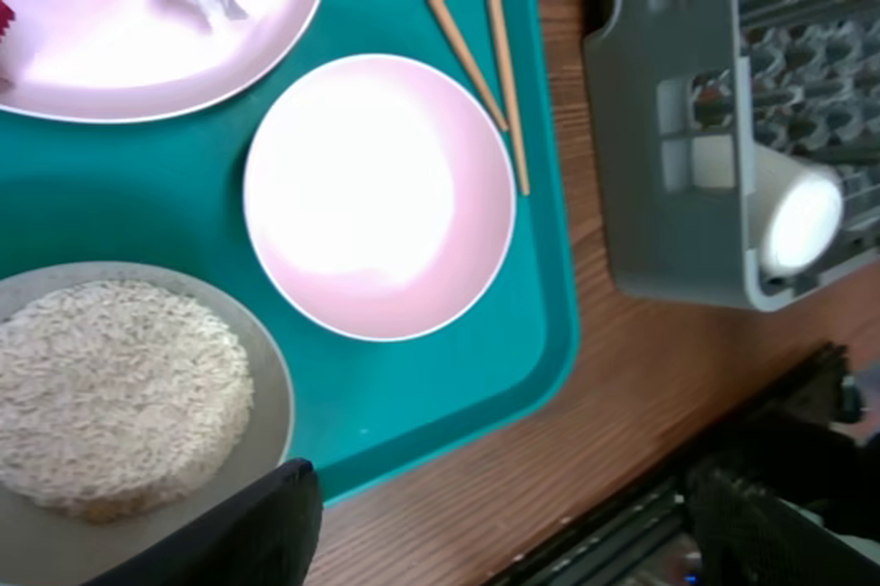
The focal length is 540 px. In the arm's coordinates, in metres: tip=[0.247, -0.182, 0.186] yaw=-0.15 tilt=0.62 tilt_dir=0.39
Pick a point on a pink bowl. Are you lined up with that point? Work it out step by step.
Pink bowl: at (383, 195)
Where the gripper would land if it went straight down: (323, 332)
Gap right in the image ≈ 0.040 m
Gap up in the image ≈ 0.057 m
Image right, in the arm's axes = (cos(yaw), sin(yaw)) = (cos(-0.15), sin(-0.15)) = (0.989, -0.149)
Image up, in the arm's axes = (-sin(yaw), cos(yaw)) = (0.149, 0.989)
Move = gap right × image right + gap up × image up = 0.040 × (0.989, -0.149) + 0.057 × (0.149, 0.989) = (0.048, 0.050) m
Goal = tip + move = (0.247, -0.182) + (0.048, 0.050) = (0.295, -0.132) m
Length of the move = √(0.048² + 0.050²) = 0.069 m
Lined up (within 0.02 m)? 0.069 ≥ 0.02, so no
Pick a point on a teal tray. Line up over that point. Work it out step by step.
Teal tray: at (101, 192)
Where the gripper would land if it went straight down: (323, 332)
Gap right in the image ≈ -0.074 m
Gap up in the image ≈ 0.056 m
Image right, in the arm's axes = (cos(yaw), sin(yaw)) = (cos(-0.15), sin(-0.15)) = (0.989, -0.149)
Image up, in the arm's axes = (-sin(yaw), cos(yaw)) = (0.149, 0.989)
Move = gap right × image right + gap up × image up = -0.074 × (0.989, -0.149) + 0.056 × (0.149, 0.989) = (-0.065, 0.066) m
Goal = tip + move = (0.247, -0.182) + (-0.065, 0.066) = (0.182, -0.116) m
Length of the move = √((-0.065)² + 0.066²) = 0.093 m
Lined up to begin with (within 0.02 m)? 0.093 ≥ 0.02, so no
